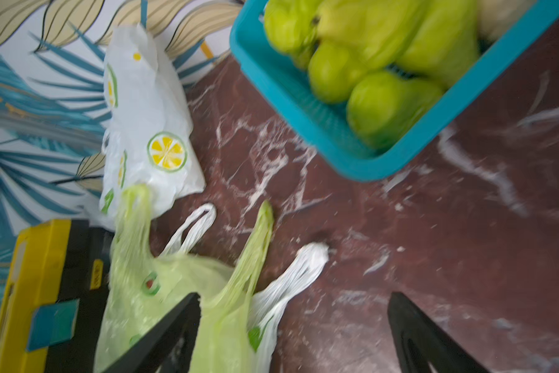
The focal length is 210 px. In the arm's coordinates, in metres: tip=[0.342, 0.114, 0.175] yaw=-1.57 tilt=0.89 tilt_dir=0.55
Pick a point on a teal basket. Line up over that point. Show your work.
Teal basket: pixel (315, 119)
Going straight down, the gripper lands at: (375, 270)
Gap right in the picture ≈ -0.019 m
Gap up in the picture ≈ 0.124 m
Picture right, in the arm's axes = (cos(yaw), sin(yaw)) = (cos(-1.57), sin(-1.57)) = (0.001, -1.000)
Picture up, in the arm's axes = (-sin(yaw), cos(yaw)) = (1.000, 0.001)
Move = gap right × picture right + gap up × picture up = -0.019 × (0.001, -1.000) + 0.124 × (1.000, 0.001) = (0.124, 0.019) m
Target = tip + move = (0.342, 0.114) + (0.124, 0.019) = (0.466, 0.133) m
Distance to move = √(0.124² + 0.019²) = 0.125 m
Lined up before moving (within 0.02 m)? 0.125 ≥ 0.02, so no
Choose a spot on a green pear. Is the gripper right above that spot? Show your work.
Green pear: pixel (390, 101)
Going straight down, the gripper lands at: (375, 270)
Gap right in the picture ≈ 0.040 m
Gap up in the picture ≈ 0.137 m
Picture right, in the arm's axes = (cos(yaw), sin(yaw)) = (cos(-1.57), sin(-1.57)) = (0.001, -1.000)
Picture up, in the arm's axes = (-sin(yaw), cos(yaw)) = (1.000, 0.001)
Move = gap right × picture right + gap up × picture up = 0.040 × (0.001, -1.000) + 0.137 × (1.000, 0.001) = (0.137, -0.040) m
Target = tip + move = (0.342, 0.114) + (0.137, -0.040) = (0.479, 0.074) m
Distance to move = √(0.137² + (-0.040)²) = 0.143 m
Lined up (within 0.02 m)? 0.143 ≥ 0.02, so no
